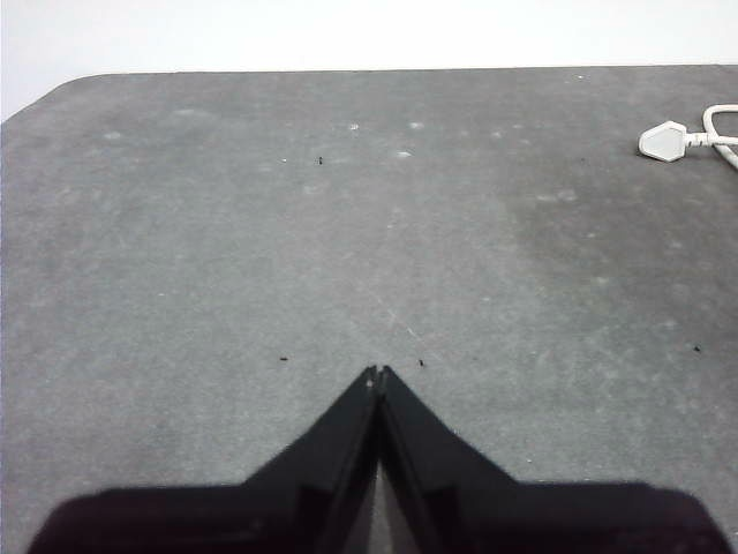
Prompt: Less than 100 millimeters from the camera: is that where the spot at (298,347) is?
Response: No

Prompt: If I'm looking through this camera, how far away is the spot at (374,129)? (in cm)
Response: 52.9 centimeters

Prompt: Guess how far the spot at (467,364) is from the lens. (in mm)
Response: 271 millimeters

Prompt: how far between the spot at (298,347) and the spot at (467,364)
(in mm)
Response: 90 millimeters

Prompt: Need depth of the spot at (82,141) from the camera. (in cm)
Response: 51.0 centimeters

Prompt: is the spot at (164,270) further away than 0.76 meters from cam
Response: No

